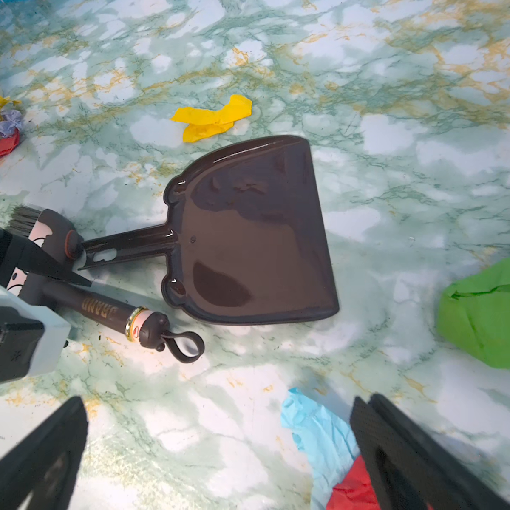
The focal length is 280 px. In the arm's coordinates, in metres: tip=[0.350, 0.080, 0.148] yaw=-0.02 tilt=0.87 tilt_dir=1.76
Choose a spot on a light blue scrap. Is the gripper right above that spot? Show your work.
Light blue scrap: at (319, 432)
Going straight down, the gripper lands at: (265, 385)
Error right in the image ≈ 0.035 m
Error up in the image ≈ -0.024 m
Image right, in the arm's axes = (cos(yaw), sin(yaw)) = (cos(-0.02), sin(-0.02)) = (1.000, -0.020)
Image up, in the arm's axes = (-sin(yaw), cos(yaw)) = (0.020, 1.000)
Move = error right * image right + error up * image up = 0.035 * (1.000, -0.020) + (-0.024) * (0.020, 1.000) = (0.035, -0.025) m
New position = tip + move = (0.350, 0.080) + (0.035, -0.025) = (0.385, 0.055) m
Distance to move = sqrt(0.035^2 + (-0.025)^2) = 0.043 m
Lined up (within 0.02 m)? 0.043 >= 0.02, so no
